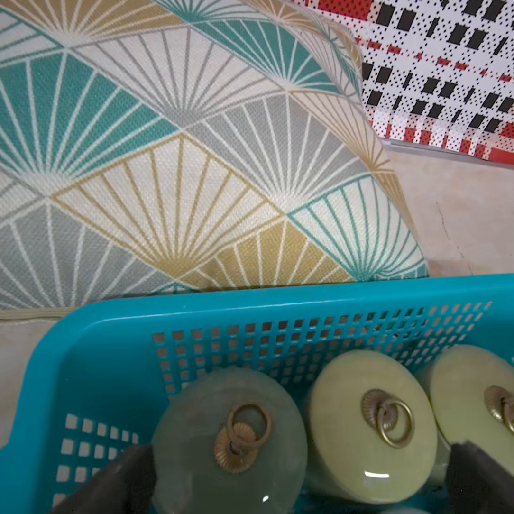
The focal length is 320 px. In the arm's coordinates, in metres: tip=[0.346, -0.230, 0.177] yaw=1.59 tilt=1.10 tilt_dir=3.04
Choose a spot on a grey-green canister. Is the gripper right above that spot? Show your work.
Grey-green canister: at (228, 457)
Going straight down, the gripper lands at: (263, 485)
Error right in the picture: about -0.019 m
Error up in the picture: about 0.010 m
Picture right, in the arm's axes = (cos(yaw), sin(yaw)) = (cos(1.59), sin(1.59)) = (-0.019, 1.000)
Picture up, in the arm's axes = (-sin(yaw), cos(yaw)) = (-1.000, -0.019)
Move = error right * picture right + error up * picture up = -0.019 * (-0.019, 1.000) + 0.010 * (-1.000, -0.019) = (-0.010, -0.019) m
Goal = tip + move = (0.346, -0.230) + (-0.010, -0.019) = (0.336, -0.249) m
Length of the move = sqrt((-0.010)^2 + (-0.019)^2) = 0.021 m
Lined up (within 0.02 m)? 0.021 >= 0.02, so no
